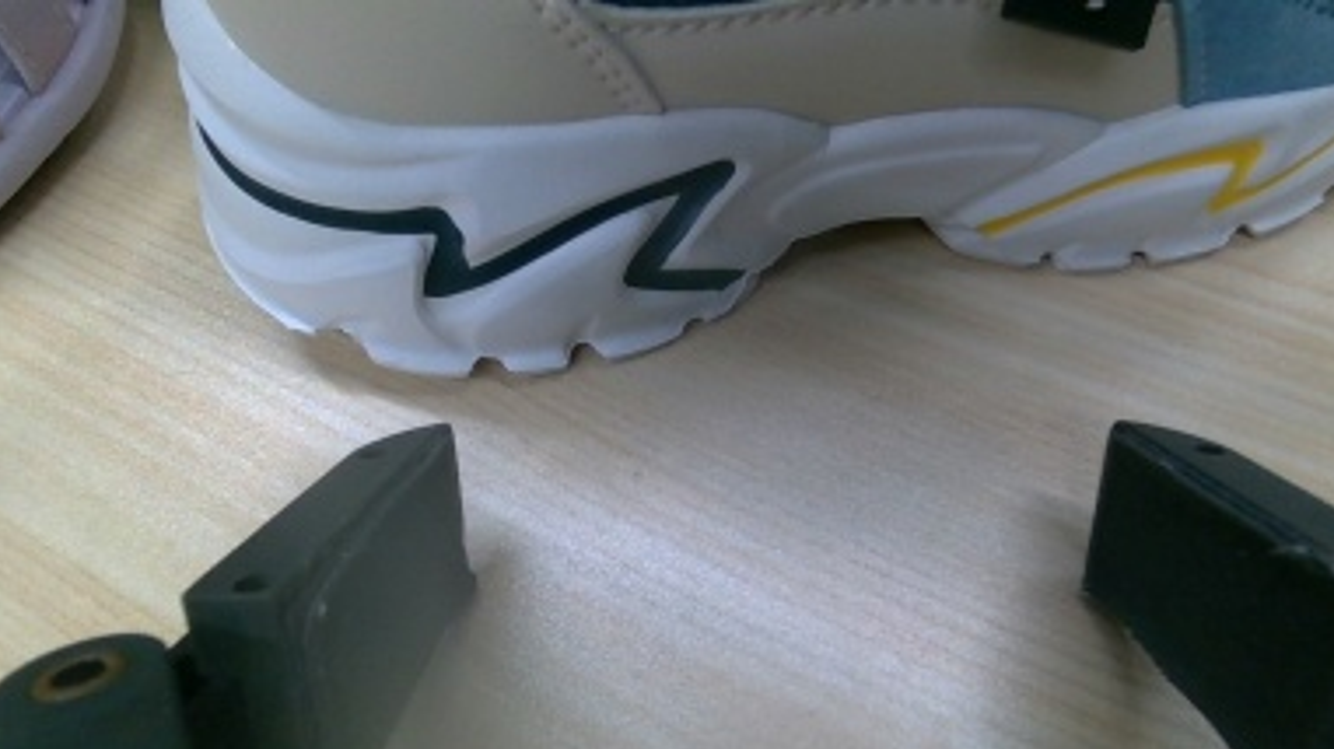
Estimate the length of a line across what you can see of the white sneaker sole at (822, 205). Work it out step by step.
Real size ~ 16.5 cm
Endpoints: (201, 183), (1286, 222)
Size in the image = sqrt((1286 - 201)**2 + (222 - 183)**2) = 1086 px
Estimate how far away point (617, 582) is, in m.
0.101
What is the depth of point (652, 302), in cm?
11.2
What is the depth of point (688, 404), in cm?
11.3
